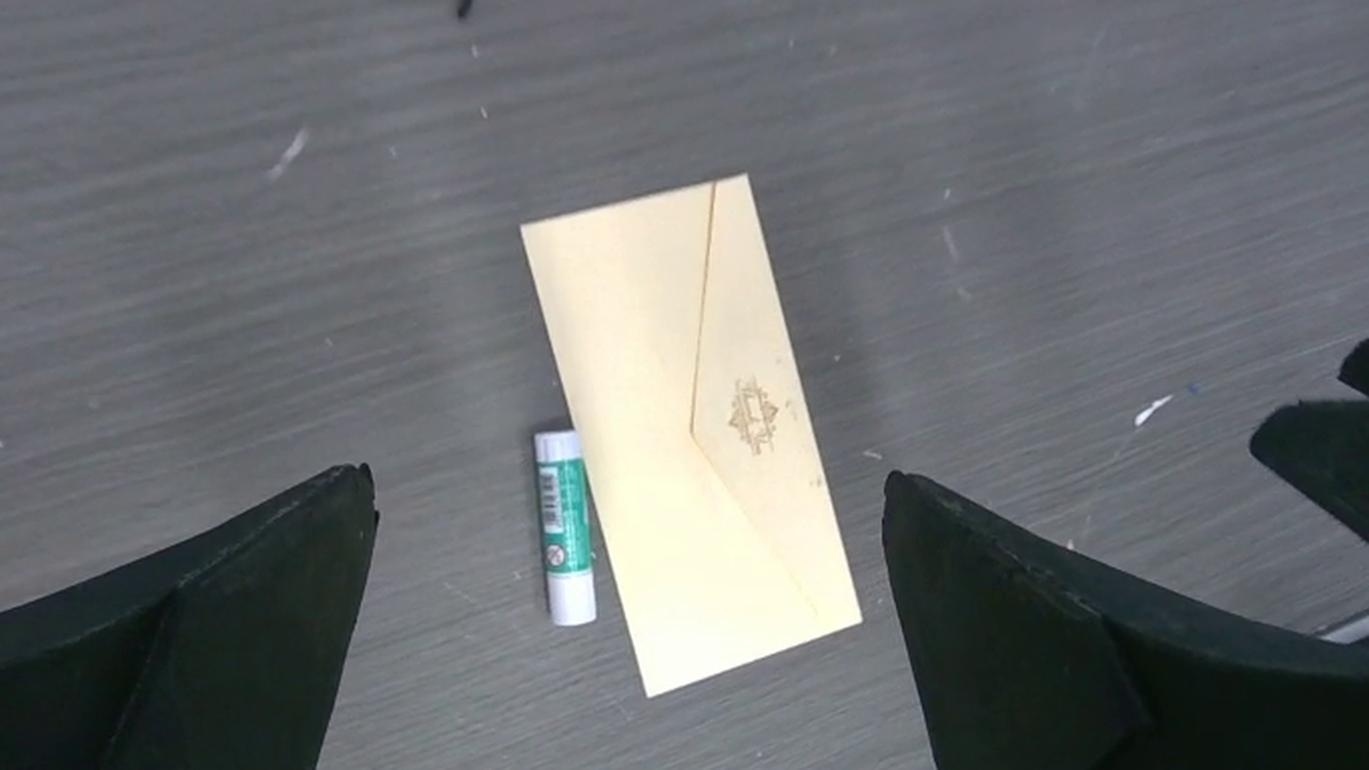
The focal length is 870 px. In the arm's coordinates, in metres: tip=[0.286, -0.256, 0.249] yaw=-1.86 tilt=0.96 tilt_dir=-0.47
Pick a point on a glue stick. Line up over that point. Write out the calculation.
Glue stick: at (562, 480)
Spot straight below the gripper: (496, 457)
Gap right in the picture ≈ 0.026 m
Gap up in the picture ≈ -0.009 m
Picture right, in the arm's axes = (cos(yaw), sin(yaw)) = (cos(-1.86), sin(-1.86)) = (-0.285, -0.958)
Picture up, in the arm's axes = (-sin(yaw), cos(yaw)) = (0.958, -0.285)
Move = gap right × picture right + gap up × picture up = 0.026 × (-0.285, -0.958) + (-0.009) × (0.958, -0.285) = (-0.016, -0.022) m
New position = tip + move = (0.286, -0.256) + (-0.016, -0.022) = (0.270, -0.278) m
Length of the move = √((-0.016)² + (-0.022)²) = 0.027 m
Lined up before the move (within 0.02 m)? 0.027 ≥ 0.02, so no
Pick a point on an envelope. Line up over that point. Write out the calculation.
Envelope: at (650, 267)
Spot straight below the gripper: (496, 457)
Gap right in the picture ≈ 0.067 m
Gap up in the picture ≈ 0.086 m
Picture right, in the arm's axes = (cos(yaw), sin(yaw)) = (cos(-1.86), sin(-1.86)) = (-0.285, -0.958)
Picture up, in the arm's axes = (-sin(yaw), cos(yaw)) = (0.958, -0.285)
Move = gap right × picture right + gap up × picture up = 0.067 × (-0.285, -0.958) + 0.086 × (0.958, -0.285) = (0.063, -0.089) m
New position = tip + move = (0.286, -0.256) + (0.063, -0.089) = (0.349, -0.345) m
Length of the move = √(0.063² + (-0.089)²) = 0.109 m
Lined up before the move (within 0.02 m)? 0.109 ≥ 0.02, so no
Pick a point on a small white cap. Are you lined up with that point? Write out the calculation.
Small white cap: at (568, 584)
Spot straight below the gripper: (496, 457)
Gap right in the picture ≈ 0.028 m
Gap up in the picture ≈ -0.053 m
Picture right, in the arm's axes = (cos(yaw), sin(yaw)) = (cos(-1.86), sin(-1.86)) = (-0.285, -0.958)
Picture up, in the arm's axes = (-sin(yaw), cos(yaw)) = (0.958, -0.285)
Move = gap right × picture right + gap up × picture up = 0.028 × (-0.285, -0.958) + (-0.053) × (0.958, -0.285) = (-0.059, -0.012) m
New position = tip + move = (0.286, -0.256) + (-0.059, -0.012) = (0.227, -0.268) m
Length of the move = √((-0.059)² + (-0.012)²) = 0.060 m
Lined up (within 0.02 m)? 0.060 ≥ 0.02, so no
